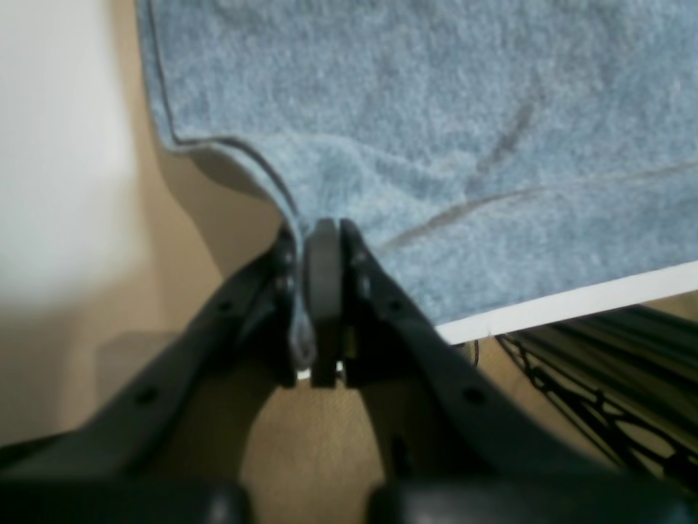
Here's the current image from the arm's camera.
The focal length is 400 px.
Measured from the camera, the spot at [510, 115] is 16.1 cm away.
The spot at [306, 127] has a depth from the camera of 14.9 cm.
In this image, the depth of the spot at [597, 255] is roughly 16.8 cm.
